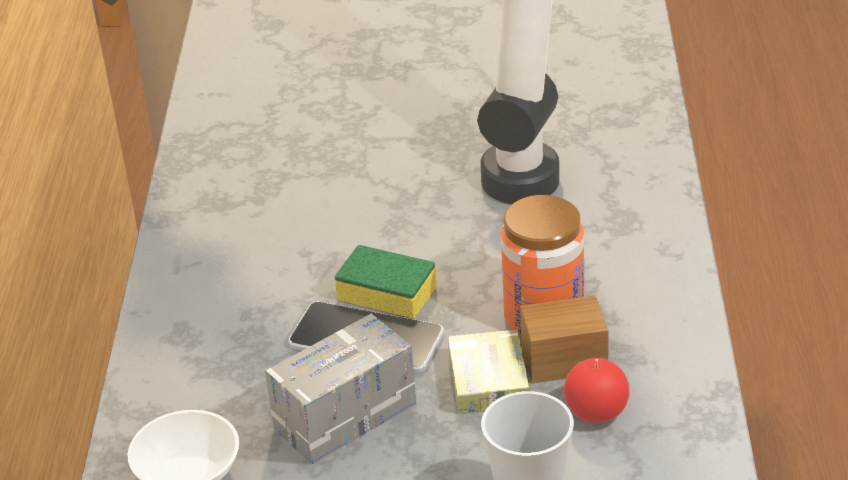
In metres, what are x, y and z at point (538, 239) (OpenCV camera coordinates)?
(0.112, 0.000, 1.715)

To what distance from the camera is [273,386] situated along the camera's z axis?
1.67 m

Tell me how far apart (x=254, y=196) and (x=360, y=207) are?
0.13 metres

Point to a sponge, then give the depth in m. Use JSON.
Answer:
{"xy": [386, 281], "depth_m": 1.831}

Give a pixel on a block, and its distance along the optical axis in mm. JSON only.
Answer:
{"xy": [562, 336], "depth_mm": 1711}

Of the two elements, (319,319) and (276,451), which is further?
(319,319)

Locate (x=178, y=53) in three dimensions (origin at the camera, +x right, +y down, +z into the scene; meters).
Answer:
(-0.422, -0.320, 3.000)

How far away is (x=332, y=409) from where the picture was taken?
1652mm

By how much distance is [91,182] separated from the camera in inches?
104.64

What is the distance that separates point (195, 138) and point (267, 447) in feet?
1.82

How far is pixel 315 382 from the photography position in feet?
5.41

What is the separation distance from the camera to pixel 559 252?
1725 mm

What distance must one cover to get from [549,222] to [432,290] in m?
0.19

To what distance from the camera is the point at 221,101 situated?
218.8 centimetres

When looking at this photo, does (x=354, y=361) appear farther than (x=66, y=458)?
No

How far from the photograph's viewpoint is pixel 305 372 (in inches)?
65.34

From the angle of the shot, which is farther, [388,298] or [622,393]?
[388,298]

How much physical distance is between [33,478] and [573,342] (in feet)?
2.90

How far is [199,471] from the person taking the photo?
166.7cm
